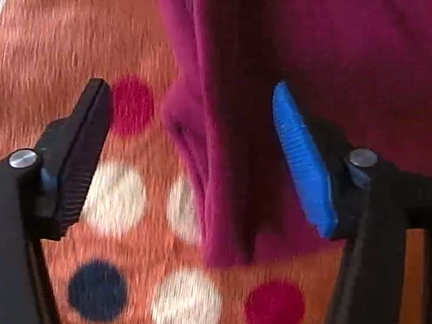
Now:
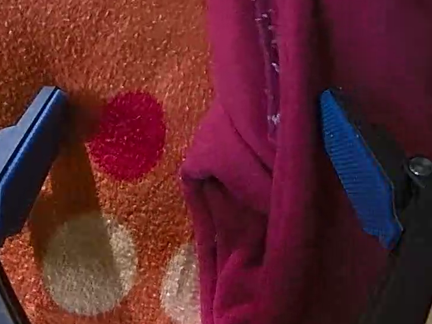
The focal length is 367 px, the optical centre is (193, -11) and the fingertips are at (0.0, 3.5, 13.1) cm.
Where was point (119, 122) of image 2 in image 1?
[121, 98]
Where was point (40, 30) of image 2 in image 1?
[56, 59]
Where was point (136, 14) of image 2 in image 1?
[116, 28]
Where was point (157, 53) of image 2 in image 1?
[136, 47]
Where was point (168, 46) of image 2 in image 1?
[144, 40]
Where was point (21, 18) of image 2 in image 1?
[42, 57]
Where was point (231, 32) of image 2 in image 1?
[170, 18]
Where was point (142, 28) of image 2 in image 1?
[122, 35]
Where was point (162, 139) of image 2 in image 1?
[152, 101]
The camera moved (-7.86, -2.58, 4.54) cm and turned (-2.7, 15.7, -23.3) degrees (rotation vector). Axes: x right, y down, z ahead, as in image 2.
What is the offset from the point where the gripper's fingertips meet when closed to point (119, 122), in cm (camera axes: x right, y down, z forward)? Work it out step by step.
Match in image 1: (121, 98)
Lens distortion: significant, but it mostly cancels in the depth
With the camera's turn undone = (121, 98) rotated by (2.7, -15.7, 23.3) degrees = (-28, 28)
Disparity in x = -28 - 119 = -147 px
Pixels from centre = -28 - 193 = -221 px
Depth = (focal length * move right - pixels from centre * move ahead) / disparity = (367 * (-7.86) - (-221) * 4.54) / (-147) = (-2884.62 - (-1003.34)) / (-147) = -1881.28 / (-147) = 12.8 cm
Right of the camera ~ -2.7 cm
Down from the camera ~ 5.0 cm
From the fingertips = (right, down, depth) - fingertips = (-2.7, 5.0, 12.8) - (0.0, 3.5, 13.1) = (-2.7, 1.5, -0.3) cm
Between the fingers? maybe
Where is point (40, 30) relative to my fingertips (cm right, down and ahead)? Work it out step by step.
Match in image 1: (56, 59)
Lens distortion: significant, but it mostly cancels in the depth
With the camera's turn undone = (56, 59) rotated by (2.7, -15.7, 23.3) degrees = (-89, -40)
Disparity in x = -89 - 40 = -129 px
Pixels from centre = -89 - 193 = -282 px
Depth = (focal length * move right - pixels from centre * move ahead) / disparity = (367 * (-7.86) - (-282) * 4.54) / (-129) = (-2884.62 - (-1280.28)) / (-129) = -1604.34 / (-129) = 12.4 cm
Right of the camera ~ -5.5 cm
Down from the camera ~ 1.5 cm
From the fingertips = (right, down, depth) - fingertips = (-5.5, 1.5, 12.4) - (0.0, 3.5, 13.1) = (-5.5, -2.0, -0.7) cm
Between the fingers? no
